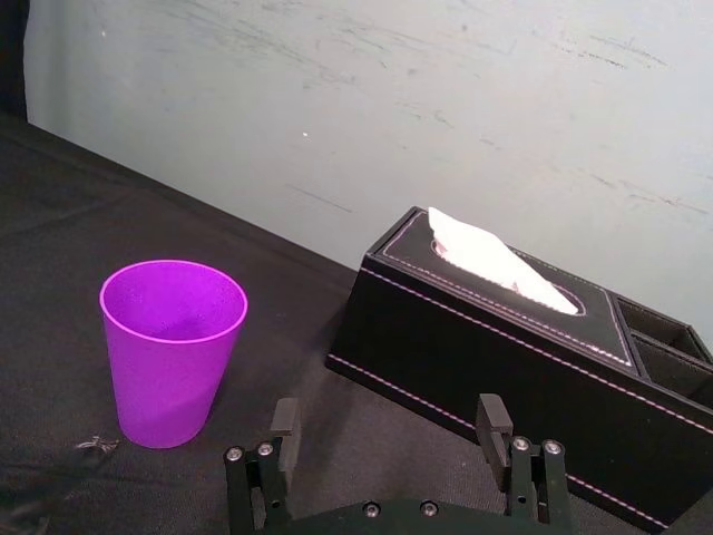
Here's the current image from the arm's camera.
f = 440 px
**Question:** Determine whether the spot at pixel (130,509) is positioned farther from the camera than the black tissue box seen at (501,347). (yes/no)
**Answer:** No

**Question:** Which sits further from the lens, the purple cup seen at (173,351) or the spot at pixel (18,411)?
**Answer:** The spot at pixel (18,411)

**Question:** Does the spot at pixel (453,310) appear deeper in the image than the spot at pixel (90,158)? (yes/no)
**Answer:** No

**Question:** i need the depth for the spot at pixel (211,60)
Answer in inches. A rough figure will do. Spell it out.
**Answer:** Twenty-seven inches

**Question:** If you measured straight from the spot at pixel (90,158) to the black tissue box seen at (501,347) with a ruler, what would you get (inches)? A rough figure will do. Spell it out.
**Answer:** Nineteen inches

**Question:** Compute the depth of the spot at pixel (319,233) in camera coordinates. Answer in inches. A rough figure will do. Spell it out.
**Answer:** Twenty-nine inches

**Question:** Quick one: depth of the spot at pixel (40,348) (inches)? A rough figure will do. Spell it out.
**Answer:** Ten inches

